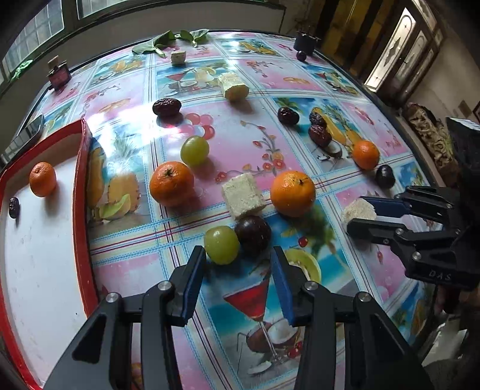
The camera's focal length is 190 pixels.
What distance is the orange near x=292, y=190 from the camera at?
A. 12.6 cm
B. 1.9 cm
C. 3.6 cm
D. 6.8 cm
A
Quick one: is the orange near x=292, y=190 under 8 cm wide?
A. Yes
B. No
A
